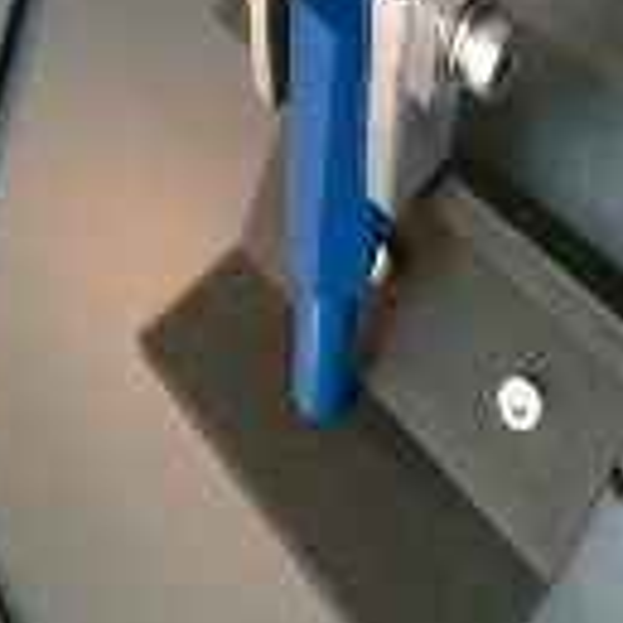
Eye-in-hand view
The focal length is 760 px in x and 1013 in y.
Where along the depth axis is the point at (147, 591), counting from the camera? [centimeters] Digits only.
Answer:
28.0
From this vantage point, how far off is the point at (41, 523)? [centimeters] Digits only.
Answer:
31.7
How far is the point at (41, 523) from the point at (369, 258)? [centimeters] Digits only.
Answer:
20.9
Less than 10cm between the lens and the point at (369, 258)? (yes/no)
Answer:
No
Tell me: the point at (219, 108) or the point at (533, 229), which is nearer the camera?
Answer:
point at (533, 229)
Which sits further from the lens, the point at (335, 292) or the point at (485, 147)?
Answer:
point at (485, 147)
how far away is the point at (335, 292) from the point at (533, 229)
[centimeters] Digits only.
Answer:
4.5
